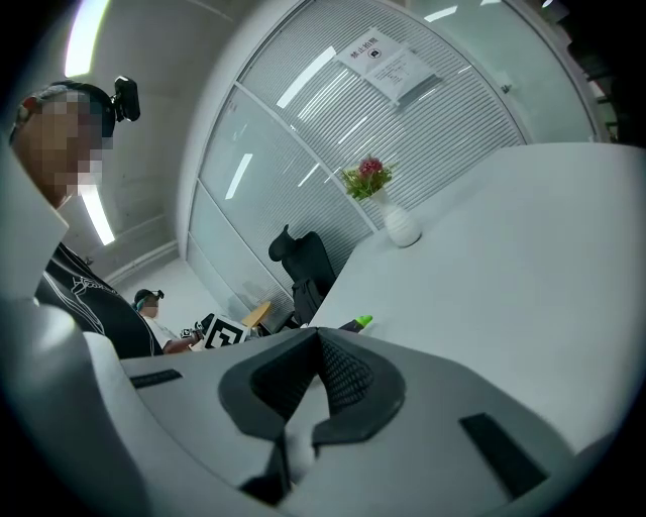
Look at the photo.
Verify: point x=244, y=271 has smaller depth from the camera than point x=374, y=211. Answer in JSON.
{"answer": false}

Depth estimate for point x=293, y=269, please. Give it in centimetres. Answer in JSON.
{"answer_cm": 124}

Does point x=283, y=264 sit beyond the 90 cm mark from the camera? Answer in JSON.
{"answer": true}

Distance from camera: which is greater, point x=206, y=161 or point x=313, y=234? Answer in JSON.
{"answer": "point x=206, y=161"}

